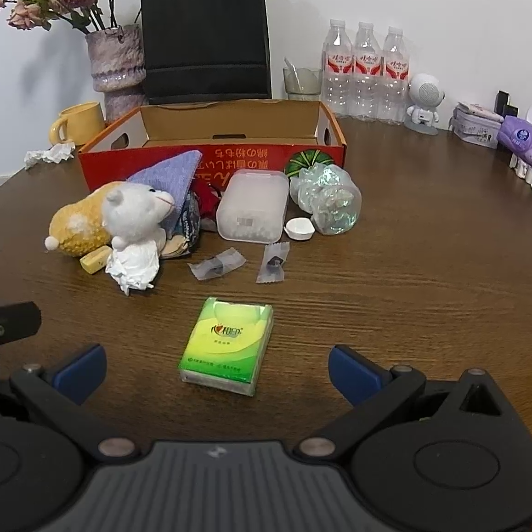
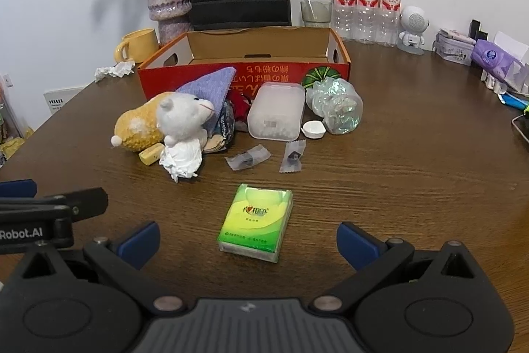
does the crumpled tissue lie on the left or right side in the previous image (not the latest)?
Left.

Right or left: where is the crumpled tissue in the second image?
Left.

